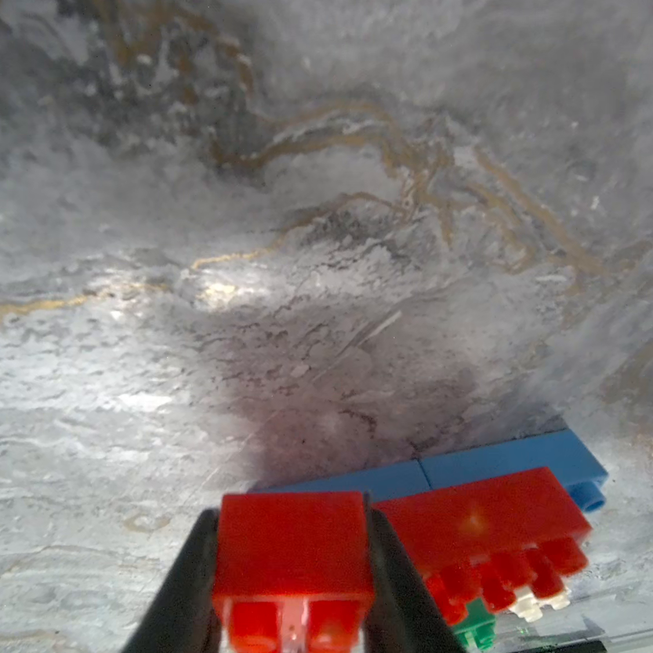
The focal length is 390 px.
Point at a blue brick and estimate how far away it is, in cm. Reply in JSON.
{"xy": [557, 452], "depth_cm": 14.3}
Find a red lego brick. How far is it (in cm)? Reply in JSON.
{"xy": [491, 536], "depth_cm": 11.3}
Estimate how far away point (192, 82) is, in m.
0.064
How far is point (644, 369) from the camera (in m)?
0.138
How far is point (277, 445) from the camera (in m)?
0.122
